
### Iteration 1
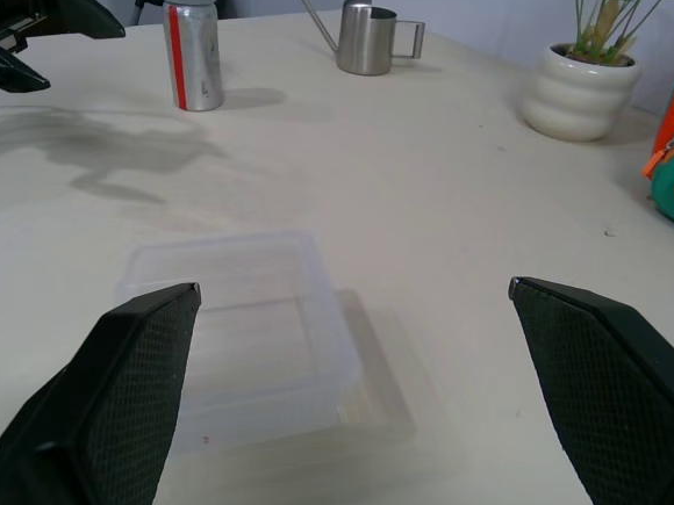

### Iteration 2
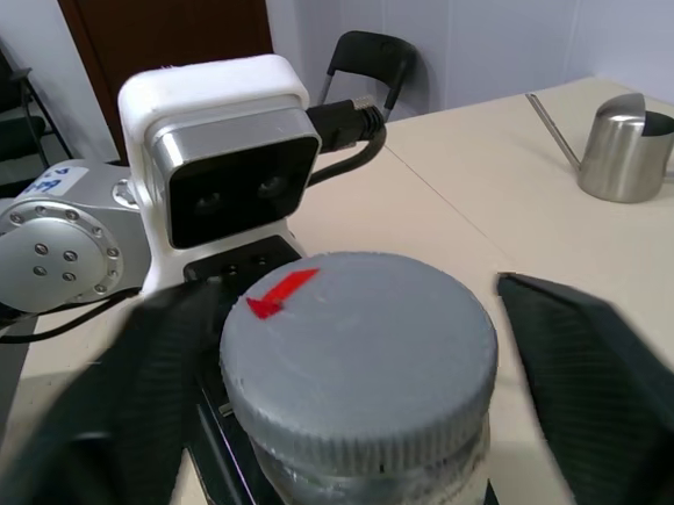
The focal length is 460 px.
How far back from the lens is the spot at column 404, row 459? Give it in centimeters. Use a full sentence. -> The estimated depth of the spot at column 404, row 459 from the camera is 6.4 cm.
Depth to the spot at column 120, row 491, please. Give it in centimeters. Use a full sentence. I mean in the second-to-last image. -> The range from the camera to the spot at column 120, row 491 is 6.2 cm.
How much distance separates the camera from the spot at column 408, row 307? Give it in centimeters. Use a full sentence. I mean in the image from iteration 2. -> The spot at column 408, row 307 is at a depth of 8.0 cm.
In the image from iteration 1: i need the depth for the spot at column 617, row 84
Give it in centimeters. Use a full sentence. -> The distance between the lens and the spot at column 617, row 84 is 46.8 cm.
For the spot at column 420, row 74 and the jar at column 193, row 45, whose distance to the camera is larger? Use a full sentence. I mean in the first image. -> Measured from the camera, the farther of the spot at column 420, row 74 and the jar at column 193, row 45 is the spot at column 420, row 74.
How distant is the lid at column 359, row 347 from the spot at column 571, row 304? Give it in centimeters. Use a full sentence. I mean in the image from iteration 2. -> From the spot at column 571, row 304 to the lid at column 359, row 347 it is 3.6 cm.
